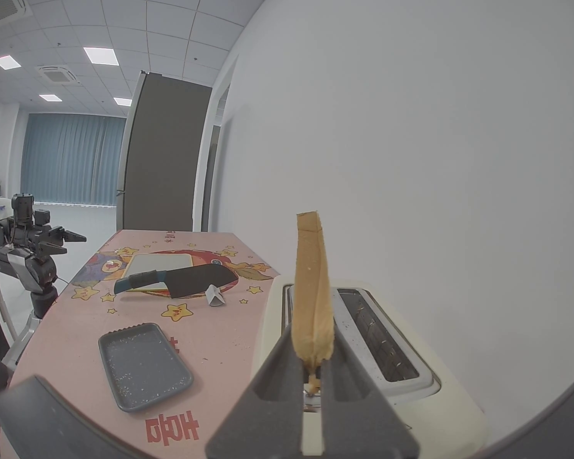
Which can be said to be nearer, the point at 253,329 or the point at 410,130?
the point at 410,130

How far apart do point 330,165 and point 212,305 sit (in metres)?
0.417

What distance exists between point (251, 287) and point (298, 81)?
0.689 metres

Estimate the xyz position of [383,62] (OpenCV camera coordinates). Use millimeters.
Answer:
(194, -356, 307)

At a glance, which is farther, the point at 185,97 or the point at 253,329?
the point at 185,97

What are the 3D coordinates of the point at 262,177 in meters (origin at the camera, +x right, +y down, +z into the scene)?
(-0.101, -0.209, 0.797)

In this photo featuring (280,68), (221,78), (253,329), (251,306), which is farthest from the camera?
(221,78)

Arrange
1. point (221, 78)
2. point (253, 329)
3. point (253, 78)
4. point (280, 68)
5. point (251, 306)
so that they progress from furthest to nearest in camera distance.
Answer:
1. point (221, 78)
2. point (253, 78)
3. point (280, 68)
4. point (251, 306)
5. point (253, 329)

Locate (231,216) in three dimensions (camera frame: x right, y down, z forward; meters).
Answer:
(-0.327, -0.075, 1.160)

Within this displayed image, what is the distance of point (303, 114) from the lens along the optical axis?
560 millimetres

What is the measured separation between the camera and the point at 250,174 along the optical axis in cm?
92.6

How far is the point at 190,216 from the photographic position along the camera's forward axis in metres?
1.340

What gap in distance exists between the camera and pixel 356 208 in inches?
15.00

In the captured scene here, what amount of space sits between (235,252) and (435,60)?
0.844 metres

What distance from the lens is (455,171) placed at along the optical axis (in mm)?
214

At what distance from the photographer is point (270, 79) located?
0.822 m

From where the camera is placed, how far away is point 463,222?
0.206m

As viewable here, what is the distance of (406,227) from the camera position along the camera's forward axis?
285 millimetres

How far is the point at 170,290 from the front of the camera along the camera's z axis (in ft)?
1.359

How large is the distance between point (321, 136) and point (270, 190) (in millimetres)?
302

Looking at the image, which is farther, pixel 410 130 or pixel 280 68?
pixel 280 68

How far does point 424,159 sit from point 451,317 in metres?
0.243

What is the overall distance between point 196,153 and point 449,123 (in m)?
1.391
